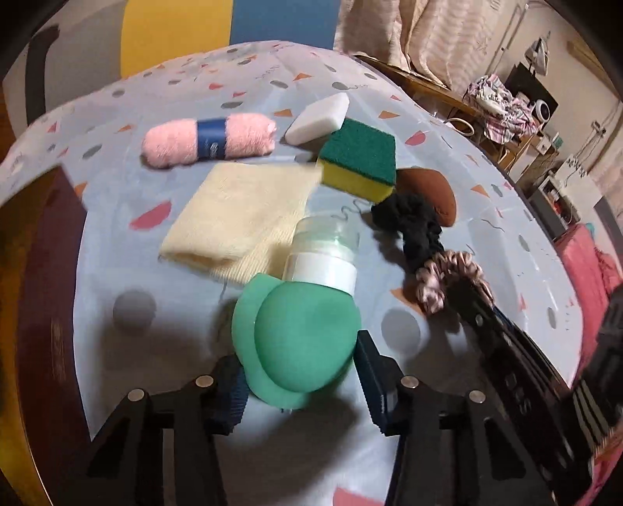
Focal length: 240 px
How far is pixel (247, 239) from me, looking through this camera?
That's 0.117 m.
Give the depth of pixel (485, 203) relative to the camera.
0.213 m from the camera.
what is distance of pixel (330, 299) to the camera
0.102 m, roughly.
How far into the scene is pixel (167, 321), counting from the camera?
Approximately 0.118 m.
